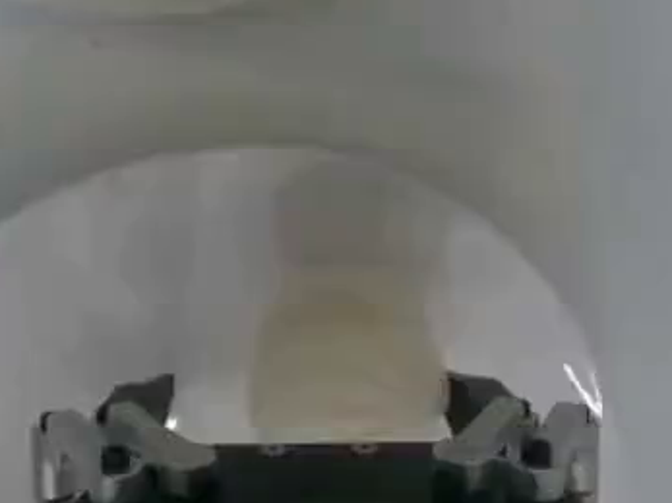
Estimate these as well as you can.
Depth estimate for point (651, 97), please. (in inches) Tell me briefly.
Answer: Point (651, 97) has a depth from the camera of 12.2 in.
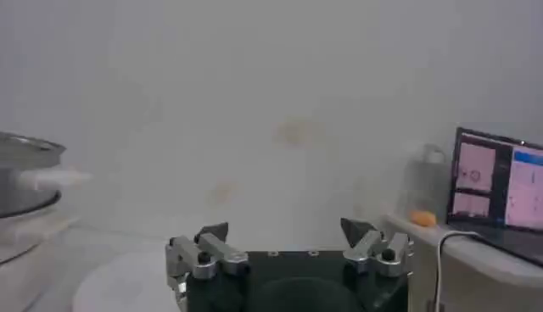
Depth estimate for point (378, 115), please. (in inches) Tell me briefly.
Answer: Point (378, 115) has a depth from the camera of 28.3 in.
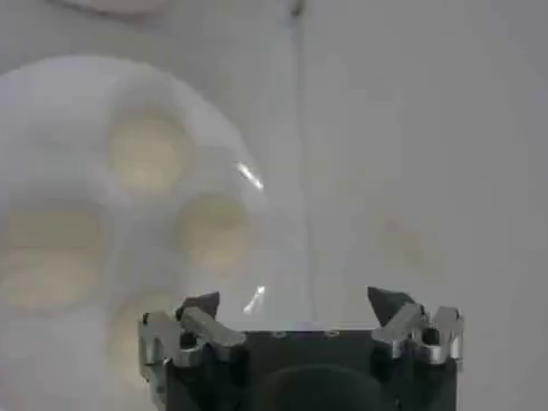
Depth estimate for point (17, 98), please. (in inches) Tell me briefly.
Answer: Point (17, 98) has a depth from the camera of 10.6 in.
